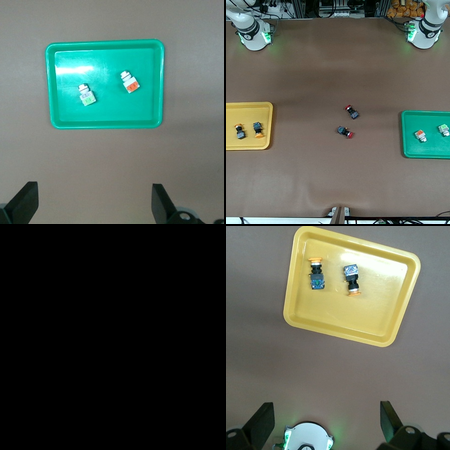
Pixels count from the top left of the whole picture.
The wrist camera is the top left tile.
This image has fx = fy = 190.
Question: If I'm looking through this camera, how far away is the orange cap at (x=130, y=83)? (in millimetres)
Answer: 552 mm

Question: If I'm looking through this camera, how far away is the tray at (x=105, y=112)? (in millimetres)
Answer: 604 mm

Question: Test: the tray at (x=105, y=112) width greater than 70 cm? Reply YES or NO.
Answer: NO

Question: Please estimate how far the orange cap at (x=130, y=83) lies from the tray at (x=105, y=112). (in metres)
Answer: 0.119 m

